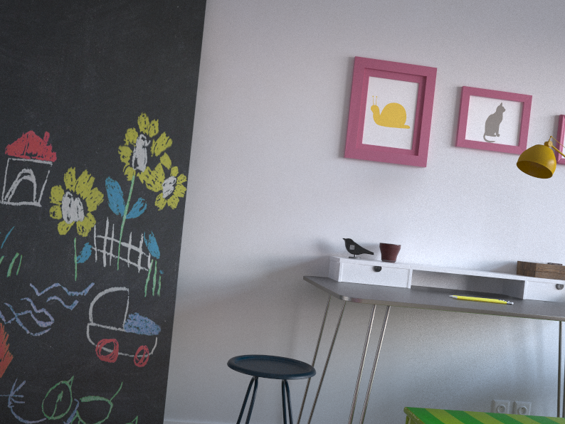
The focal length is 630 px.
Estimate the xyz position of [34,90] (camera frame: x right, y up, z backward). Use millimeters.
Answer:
(-984, 480, -2518)

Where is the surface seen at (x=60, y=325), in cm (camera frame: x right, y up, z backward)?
(-87, -44, -243)

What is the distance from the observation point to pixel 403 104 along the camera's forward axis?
2813mm

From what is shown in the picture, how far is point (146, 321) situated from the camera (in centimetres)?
248

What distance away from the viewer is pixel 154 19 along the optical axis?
103 inches

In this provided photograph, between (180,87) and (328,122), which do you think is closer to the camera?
(180,87)

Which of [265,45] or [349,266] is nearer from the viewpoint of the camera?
[349,266]

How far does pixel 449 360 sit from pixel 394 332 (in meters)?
0.29

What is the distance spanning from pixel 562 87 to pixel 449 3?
649mm

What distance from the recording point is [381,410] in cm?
279

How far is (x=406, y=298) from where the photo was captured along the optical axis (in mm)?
2119

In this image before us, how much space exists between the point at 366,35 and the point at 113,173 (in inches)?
49.0

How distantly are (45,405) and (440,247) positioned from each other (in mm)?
1787

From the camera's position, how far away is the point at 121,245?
8.20 feet

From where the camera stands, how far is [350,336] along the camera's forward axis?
2.78m

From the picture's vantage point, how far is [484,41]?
2.88 m

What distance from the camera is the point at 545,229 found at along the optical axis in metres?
2.90

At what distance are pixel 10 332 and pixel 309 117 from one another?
1.51 m

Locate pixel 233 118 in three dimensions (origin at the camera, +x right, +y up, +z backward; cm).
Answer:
(-21, 40, -272)

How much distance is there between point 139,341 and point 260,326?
53cm
